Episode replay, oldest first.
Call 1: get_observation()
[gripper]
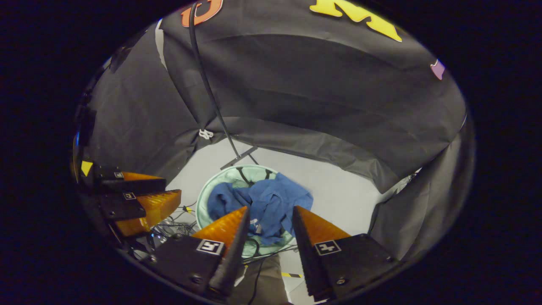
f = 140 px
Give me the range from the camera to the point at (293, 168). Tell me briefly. Depth: 88.8 centimeters.
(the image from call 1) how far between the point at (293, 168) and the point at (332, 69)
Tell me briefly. Around 70.0 centimeters.
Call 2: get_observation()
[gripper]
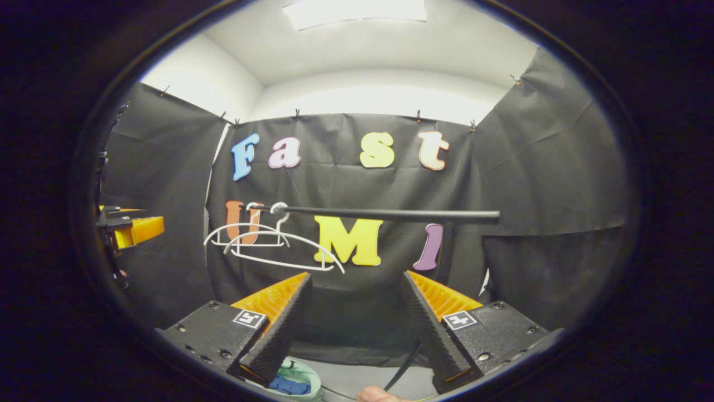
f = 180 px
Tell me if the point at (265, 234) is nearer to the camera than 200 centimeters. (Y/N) Y
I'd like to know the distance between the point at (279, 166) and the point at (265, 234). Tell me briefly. The distance is about 45.5 centimeters.
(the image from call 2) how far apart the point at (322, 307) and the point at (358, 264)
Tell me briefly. My estimate is 38.0 centimeters.
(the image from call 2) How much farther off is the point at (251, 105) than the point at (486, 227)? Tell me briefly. Around 84.0 centimeters deeper.
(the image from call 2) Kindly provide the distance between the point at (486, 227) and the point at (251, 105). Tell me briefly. approx 271.0 centimeters
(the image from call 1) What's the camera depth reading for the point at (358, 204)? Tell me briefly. The point at (358, 204) sits about 74.5 centimeters away.
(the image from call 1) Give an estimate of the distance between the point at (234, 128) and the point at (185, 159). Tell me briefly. roughly 51.2 centimeters
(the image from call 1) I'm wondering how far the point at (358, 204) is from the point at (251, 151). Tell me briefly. ~86.8 centimeters
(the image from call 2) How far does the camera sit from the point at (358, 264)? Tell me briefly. 88.1 centimeters from the camera.
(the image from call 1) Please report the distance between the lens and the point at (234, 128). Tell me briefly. The point at (234, 128) sits about 88.3 centimeters away.
